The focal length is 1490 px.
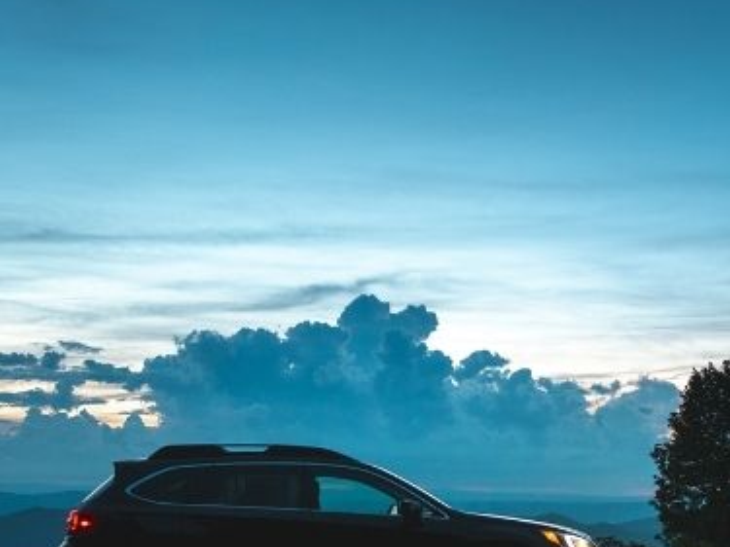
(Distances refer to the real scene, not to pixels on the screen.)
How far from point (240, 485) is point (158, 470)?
0.80 metres

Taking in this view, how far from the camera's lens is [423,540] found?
1374 centimetres

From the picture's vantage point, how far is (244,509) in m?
13.9

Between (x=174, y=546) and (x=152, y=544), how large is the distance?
0.65ft

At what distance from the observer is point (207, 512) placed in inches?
546

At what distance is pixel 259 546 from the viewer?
1375 centimetres

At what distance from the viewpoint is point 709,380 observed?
193 feet

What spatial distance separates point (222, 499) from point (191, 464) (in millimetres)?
462

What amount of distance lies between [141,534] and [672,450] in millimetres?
46430

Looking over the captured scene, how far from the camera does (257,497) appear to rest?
14.0 metres

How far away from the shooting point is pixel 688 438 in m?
57.8

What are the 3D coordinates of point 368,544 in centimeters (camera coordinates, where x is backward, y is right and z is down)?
(-1377, 4, 252)

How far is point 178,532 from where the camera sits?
13.8 metres

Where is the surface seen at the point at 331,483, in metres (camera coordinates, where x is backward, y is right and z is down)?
(-14.01, -0.31, 1.99)

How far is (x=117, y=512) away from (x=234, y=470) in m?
1.17

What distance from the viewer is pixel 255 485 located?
14055 millimetres

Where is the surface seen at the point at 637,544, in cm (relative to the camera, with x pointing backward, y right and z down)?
(-2314, 426, 423)
